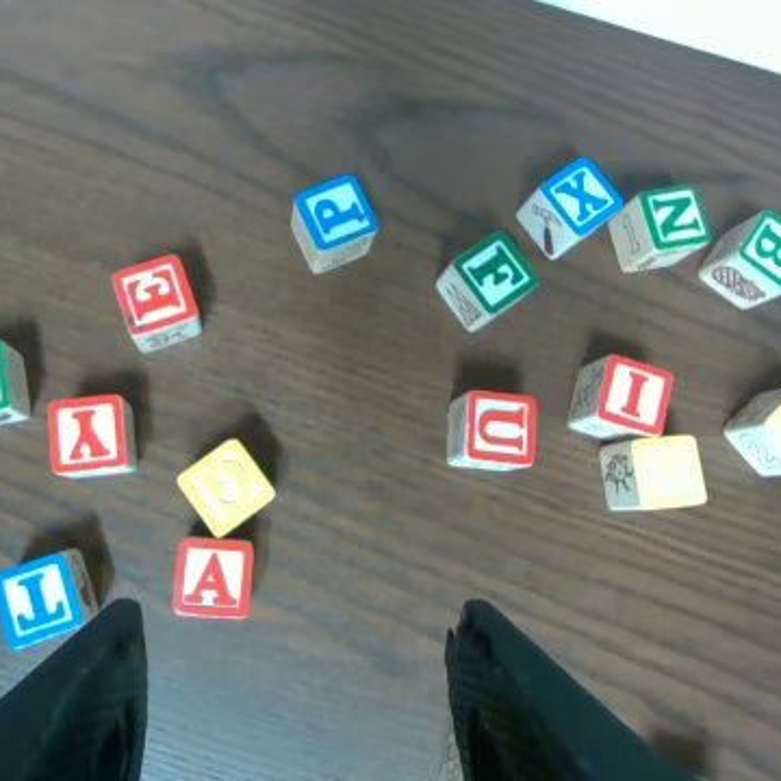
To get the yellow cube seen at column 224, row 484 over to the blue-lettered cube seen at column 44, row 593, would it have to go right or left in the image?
Left
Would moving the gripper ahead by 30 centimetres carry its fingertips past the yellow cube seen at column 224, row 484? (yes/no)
Yes
